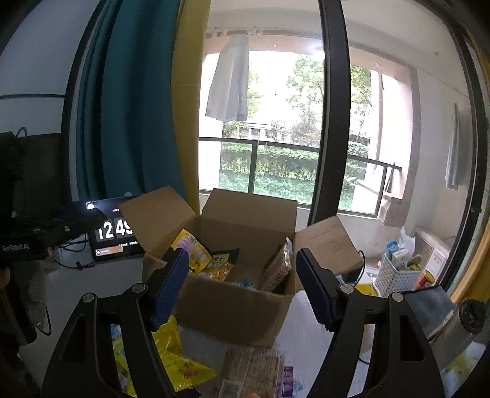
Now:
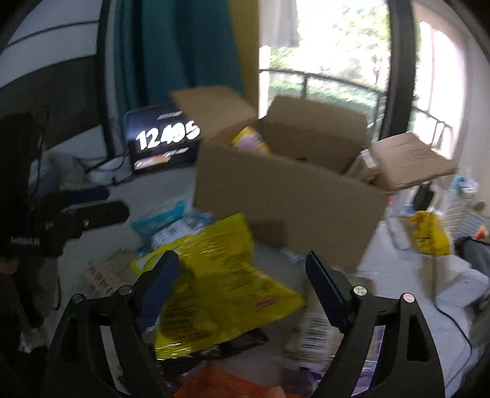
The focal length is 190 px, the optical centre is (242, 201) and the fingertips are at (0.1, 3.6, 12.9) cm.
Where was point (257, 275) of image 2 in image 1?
[181, 358]
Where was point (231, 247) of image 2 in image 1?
[165, 342]
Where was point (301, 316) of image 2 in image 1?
[218, 381]
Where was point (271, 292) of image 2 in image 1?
[191, 368]
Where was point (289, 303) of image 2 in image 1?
[206, 374]
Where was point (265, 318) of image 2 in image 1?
[191, 382]
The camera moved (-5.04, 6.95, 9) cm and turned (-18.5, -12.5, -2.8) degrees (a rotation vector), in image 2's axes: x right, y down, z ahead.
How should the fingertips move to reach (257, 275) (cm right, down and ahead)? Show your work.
Same point in image 1: (181, 358)
Lens distortion: too large to triangulate
Estimated depth ≈ 13.8 cm
Right of the camera ≈ 1.2 cm
Down from the camera ≈ 5.7 cm
Offset = (right, down, depth) - fingertips = (1.2, 5.7, 13.8) - (0.1, 3.6, 12.9) = (1.1, 2.1, 0.9) cm
Would closing now pinch that exact spot? no
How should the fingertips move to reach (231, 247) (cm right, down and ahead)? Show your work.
Same point in image 1: (165, 342)
Lens distortion: too large to triangulate
Estimated depth ≈ 15.8 cm
Right of the camera = (x - centre x) · depth / focal length = (231 - 242) · 15.8 / 190 = -0.9 cm
Down from the camera = (y - centre y) · depth / focal length = (247 - 201) · 15.8 / 190 = 3.8 cm
Offset = (right, down, depth) - fingertips = (-0.9, 3.8, 15.8) - (0.1, 3.6, 12.9) = (-1.0, 0.2, 2.9) cm
Would closing now pinch that exact spot? no
